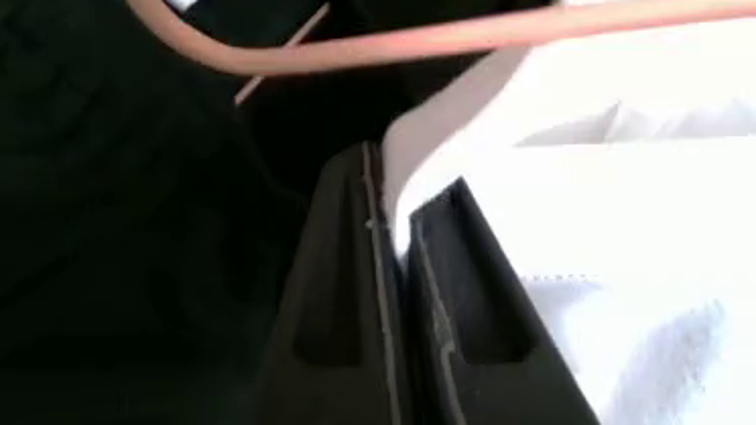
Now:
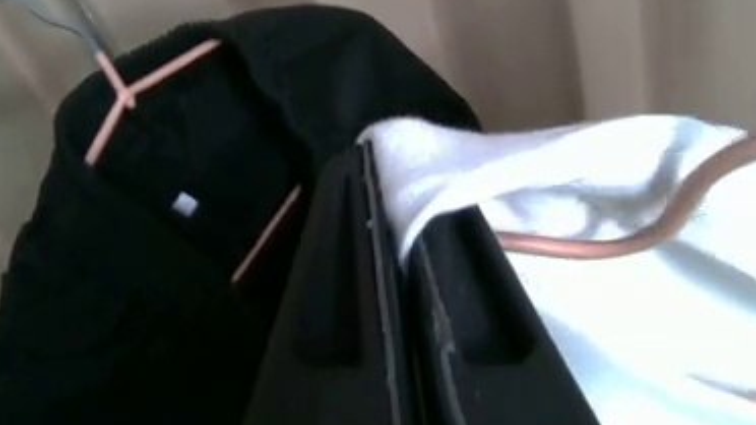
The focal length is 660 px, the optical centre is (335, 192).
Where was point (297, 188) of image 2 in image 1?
[326, 8]
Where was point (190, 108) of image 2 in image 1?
out of view
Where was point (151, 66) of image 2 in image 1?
out of view
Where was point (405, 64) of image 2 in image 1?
out of view
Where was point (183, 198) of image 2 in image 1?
out of view
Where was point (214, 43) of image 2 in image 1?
out of view
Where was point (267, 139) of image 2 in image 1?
out of view
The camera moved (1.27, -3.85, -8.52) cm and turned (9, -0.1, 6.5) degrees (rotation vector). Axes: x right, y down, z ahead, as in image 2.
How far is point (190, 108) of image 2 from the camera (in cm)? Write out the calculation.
Same point in image 1: out of view, so can't triangulate
Estimated depth ~ 40.4 cm
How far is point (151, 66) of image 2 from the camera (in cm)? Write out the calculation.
Same point in image 1: out of view, so can't triangulate
Estimated depth ~ 38.1 cm
